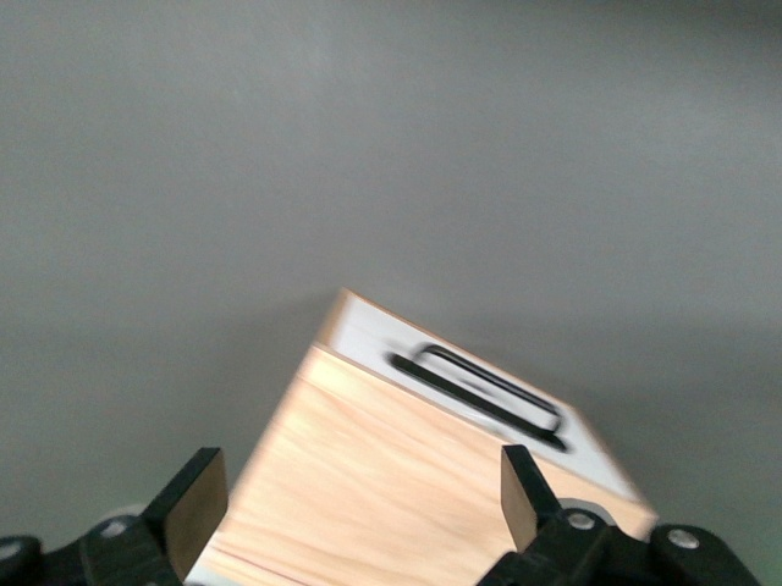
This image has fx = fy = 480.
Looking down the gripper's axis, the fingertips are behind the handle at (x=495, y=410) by 28.8 centimetres.
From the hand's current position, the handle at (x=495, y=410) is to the right.
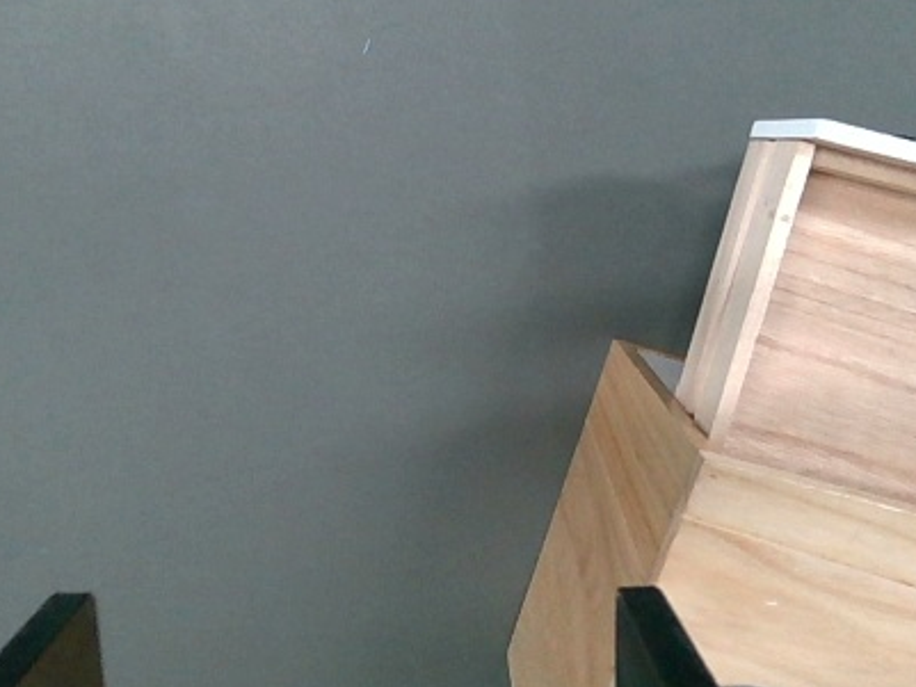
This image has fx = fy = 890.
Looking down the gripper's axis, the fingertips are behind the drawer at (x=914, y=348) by 32.0 centimetres.
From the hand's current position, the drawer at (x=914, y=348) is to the right.
